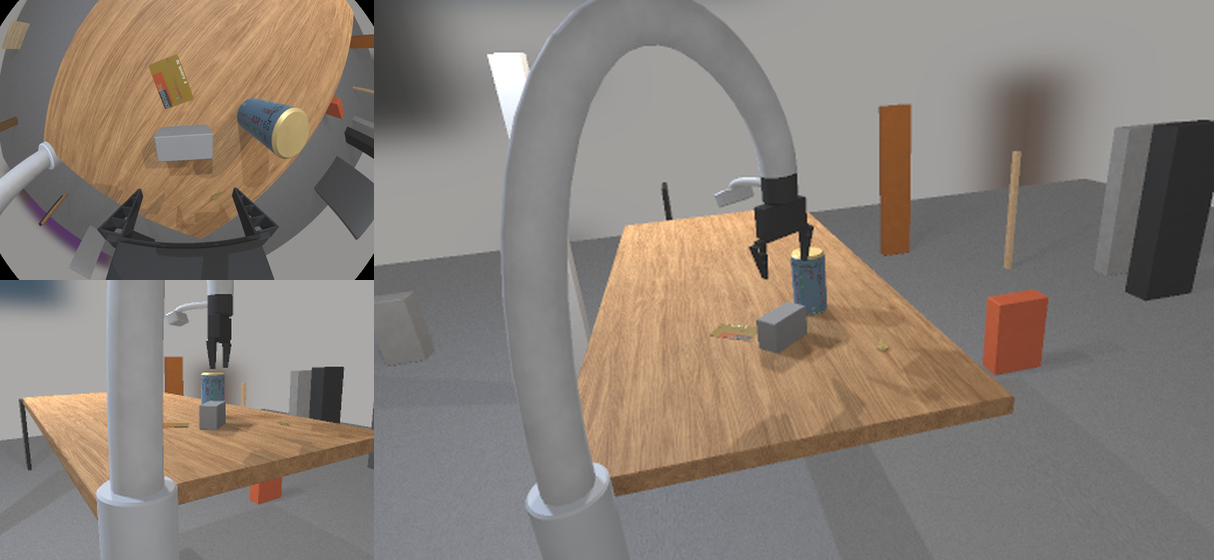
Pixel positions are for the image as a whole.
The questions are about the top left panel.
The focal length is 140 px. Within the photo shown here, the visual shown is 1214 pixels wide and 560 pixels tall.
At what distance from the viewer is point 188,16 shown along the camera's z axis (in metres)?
0.173

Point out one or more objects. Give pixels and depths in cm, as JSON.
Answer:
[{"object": "key", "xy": [217, 196], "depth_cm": 30.6}, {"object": "can", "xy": [274, 125], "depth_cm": 12.6}, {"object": "block", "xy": [184, 143], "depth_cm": 19.9}, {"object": "card", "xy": [171, 82], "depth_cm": 21.8}]

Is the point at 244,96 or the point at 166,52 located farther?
the point at 244,96

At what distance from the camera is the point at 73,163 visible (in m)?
0.277

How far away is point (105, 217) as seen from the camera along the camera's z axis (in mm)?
1699

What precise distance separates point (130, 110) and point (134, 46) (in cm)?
12.1

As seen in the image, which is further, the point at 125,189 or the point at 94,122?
the point at 125,189

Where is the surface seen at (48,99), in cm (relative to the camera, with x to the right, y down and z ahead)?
(-175.4, -51.3, 101.9)

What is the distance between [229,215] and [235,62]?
387mm

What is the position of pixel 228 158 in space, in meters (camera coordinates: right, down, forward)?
(0.087, 0.040, 0.273)

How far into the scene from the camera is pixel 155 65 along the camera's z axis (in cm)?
20.6

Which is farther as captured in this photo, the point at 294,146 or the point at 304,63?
the point at 304,63

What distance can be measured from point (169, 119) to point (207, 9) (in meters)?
0.227

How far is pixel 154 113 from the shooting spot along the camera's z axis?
23.8cm

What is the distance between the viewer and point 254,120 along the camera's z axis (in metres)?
0.174

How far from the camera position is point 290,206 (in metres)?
1.707

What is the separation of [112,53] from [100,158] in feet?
0.751

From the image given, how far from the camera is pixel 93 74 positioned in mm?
205
